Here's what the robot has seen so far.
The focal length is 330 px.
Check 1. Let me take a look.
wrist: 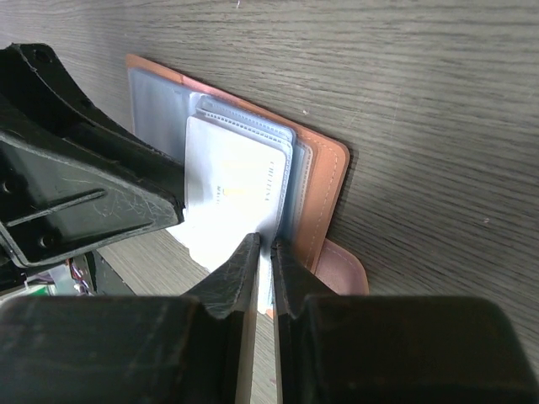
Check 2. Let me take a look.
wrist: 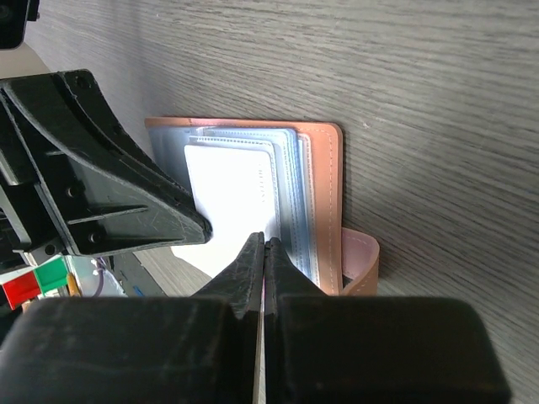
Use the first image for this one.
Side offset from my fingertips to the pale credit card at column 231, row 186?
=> Left: 1.5 centimeters.
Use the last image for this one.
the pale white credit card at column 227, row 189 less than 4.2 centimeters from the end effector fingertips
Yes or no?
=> Yes.
